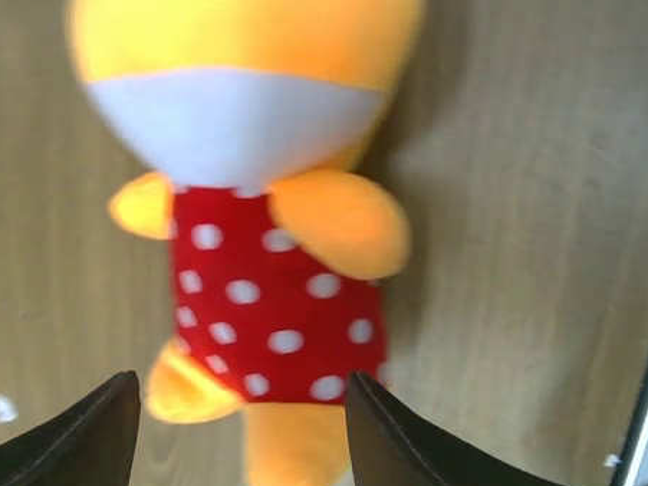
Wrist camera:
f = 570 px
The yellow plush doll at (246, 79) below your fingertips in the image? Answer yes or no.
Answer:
no
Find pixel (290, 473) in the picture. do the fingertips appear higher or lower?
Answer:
higher
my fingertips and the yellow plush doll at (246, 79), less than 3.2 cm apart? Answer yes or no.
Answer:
no
